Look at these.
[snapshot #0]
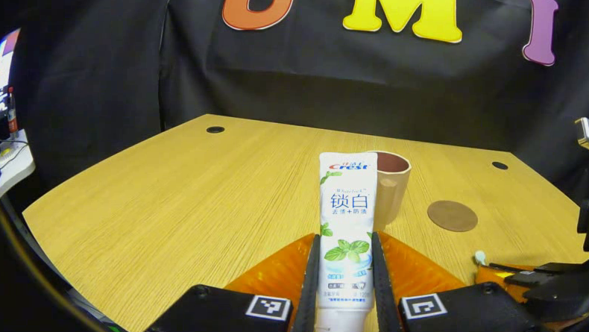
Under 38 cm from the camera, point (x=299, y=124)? nope
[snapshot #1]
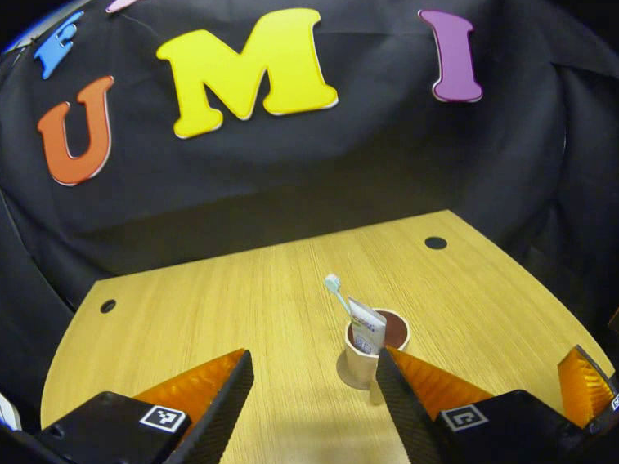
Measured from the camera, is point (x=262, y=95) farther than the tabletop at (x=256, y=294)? nope
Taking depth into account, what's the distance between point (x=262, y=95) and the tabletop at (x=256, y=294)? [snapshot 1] 34.8 cm
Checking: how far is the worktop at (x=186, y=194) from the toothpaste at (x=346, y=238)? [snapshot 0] 30.5 cm
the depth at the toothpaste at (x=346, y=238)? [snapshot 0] 12.5 cm
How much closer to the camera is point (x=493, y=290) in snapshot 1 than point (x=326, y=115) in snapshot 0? 32.6 cm
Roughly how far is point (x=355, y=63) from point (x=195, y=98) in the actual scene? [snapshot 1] 23.3 cm
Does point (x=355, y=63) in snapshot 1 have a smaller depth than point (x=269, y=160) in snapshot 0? yep
